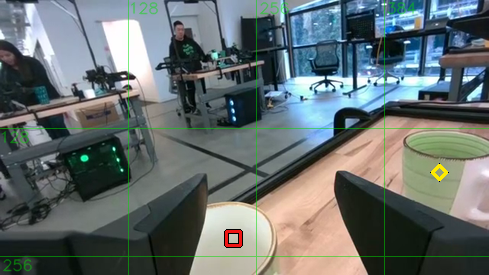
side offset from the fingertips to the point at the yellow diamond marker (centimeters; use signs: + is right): 20.5
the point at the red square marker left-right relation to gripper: left
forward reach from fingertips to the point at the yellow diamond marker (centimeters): 15.0
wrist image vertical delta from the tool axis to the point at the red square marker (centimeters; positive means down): 7.8
